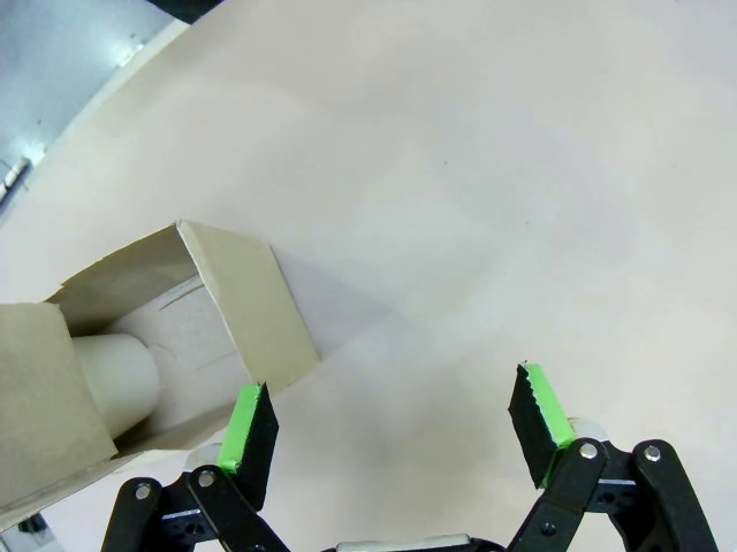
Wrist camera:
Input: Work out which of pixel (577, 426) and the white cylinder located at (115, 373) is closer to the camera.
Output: pixel (577, 426)
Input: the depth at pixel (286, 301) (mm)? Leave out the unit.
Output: 234
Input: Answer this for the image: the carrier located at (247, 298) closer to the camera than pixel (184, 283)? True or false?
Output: True
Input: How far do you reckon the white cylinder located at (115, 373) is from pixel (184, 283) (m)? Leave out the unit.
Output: 0.075
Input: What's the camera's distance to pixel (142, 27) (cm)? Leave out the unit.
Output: 129.7
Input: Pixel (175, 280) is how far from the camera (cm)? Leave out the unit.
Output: 24.4
